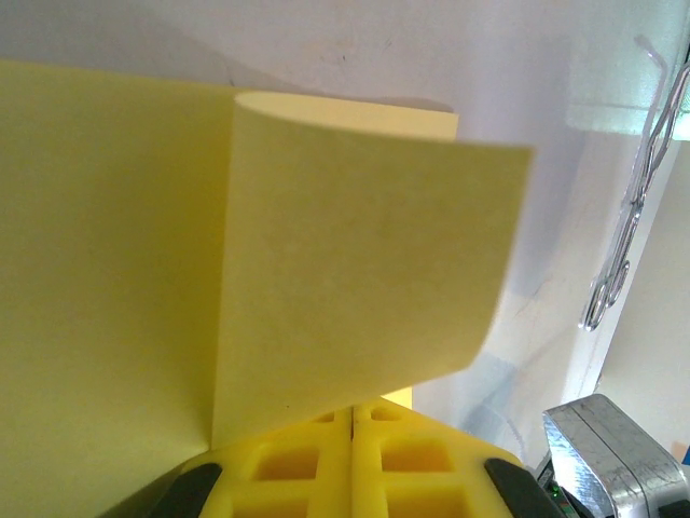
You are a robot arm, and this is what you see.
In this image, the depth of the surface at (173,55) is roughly 2 inches.
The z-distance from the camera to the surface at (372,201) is 3 inches.
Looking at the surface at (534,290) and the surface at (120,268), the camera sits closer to the surface at (120,268).
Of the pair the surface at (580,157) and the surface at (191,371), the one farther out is the surface at (580,157).
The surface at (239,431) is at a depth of 3 inches.
